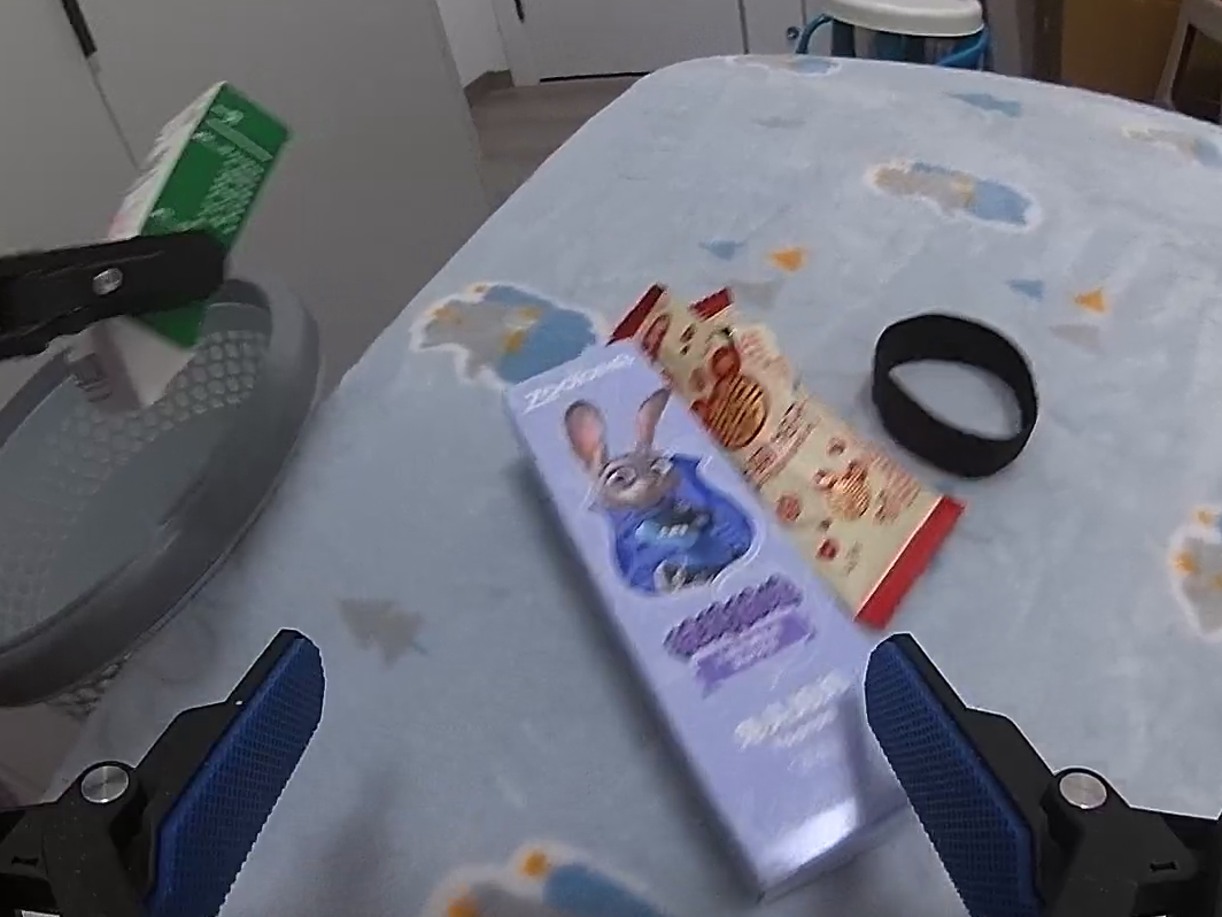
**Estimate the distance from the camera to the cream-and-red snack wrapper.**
approx. 17.7 centimeters

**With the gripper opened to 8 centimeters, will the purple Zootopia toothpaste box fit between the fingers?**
yes

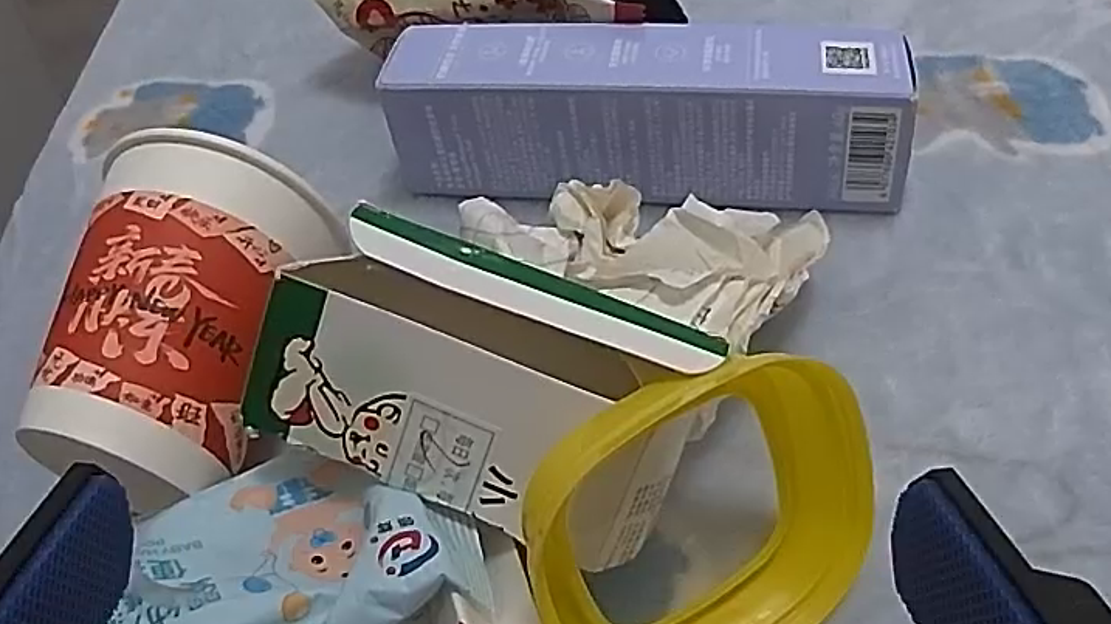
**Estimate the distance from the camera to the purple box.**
approx. 24.8 centimeters

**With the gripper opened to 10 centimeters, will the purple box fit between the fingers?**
yes

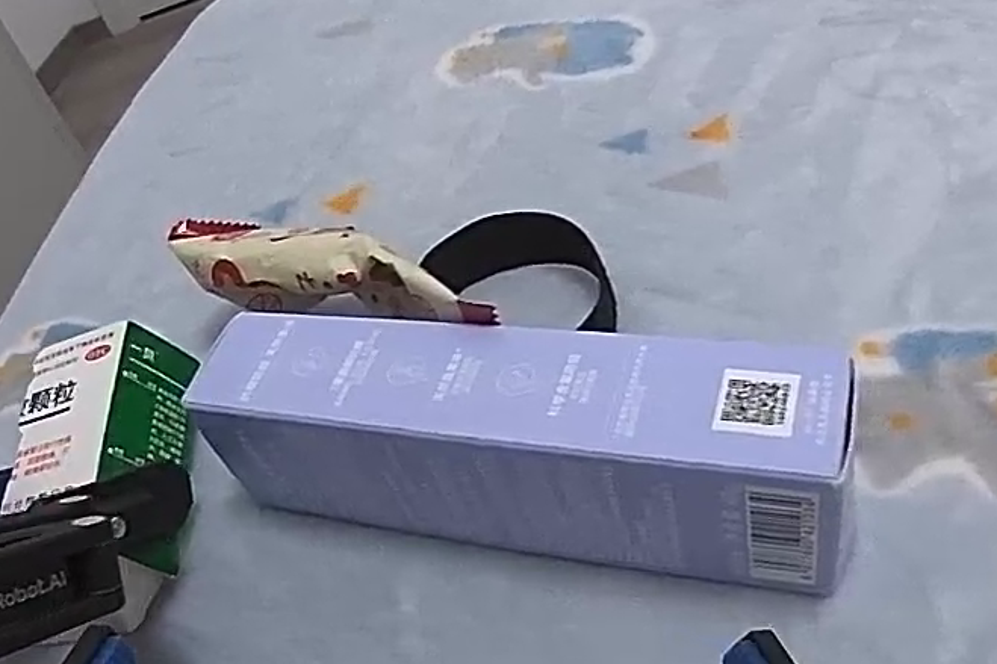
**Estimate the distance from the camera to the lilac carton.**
approx. 16.7 centimeters

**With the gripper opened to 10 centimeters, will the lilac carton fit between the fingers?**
yes

